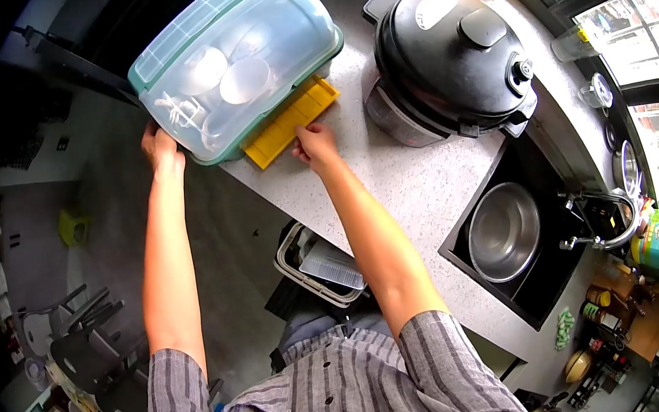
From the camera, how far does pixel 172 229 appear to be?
320 millimetres

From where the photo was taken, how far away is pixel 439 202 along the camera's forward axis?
0.564 meters

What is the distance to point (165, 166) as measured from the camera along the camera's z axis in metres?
0.344

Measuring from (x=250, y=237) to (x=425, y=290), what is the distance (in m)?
1.175

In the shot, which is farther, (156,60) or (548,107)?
(548,107)

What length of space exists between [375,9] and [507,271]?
33.72 inches

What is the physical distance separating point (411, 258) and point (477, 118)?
234 millimetres

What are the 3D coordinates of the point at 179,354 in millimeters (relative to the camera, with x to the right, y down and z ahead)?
(-194, 179, 238)

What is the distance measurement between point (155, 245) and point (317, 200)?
35.3 cm

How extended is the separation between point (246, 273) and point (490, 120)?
129.9 cm

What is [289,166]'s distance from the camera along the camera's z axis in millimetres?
555

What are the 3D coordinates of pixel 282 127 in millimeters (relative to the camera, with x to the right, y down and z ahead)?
(-103, -170, 531)

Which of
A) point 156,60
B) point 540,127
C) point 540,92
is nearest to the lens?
point 156,60

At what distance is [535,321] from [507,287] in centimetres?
19.3

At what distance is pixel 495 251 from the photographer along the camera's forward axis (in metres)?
0.760

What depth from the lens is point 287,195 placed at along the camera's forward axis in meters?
0.559

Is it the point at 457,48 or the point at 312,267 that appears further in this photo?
the point at 312,267

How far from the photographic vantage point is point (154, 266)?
0.285 meters

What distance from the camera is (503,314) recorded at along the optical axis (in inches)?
23.36

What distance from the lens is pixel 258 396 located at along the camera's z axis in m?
0.224

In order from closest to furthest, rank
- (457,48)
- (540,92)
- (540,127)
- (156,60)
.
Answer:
(457,48)
(156,60)
(540,92)
(540,127)

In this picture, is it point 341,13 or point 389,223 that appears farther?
point 341,13

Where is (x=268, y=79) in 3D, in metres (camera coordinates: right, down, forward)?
(-0.113, -0.227, 0.408)
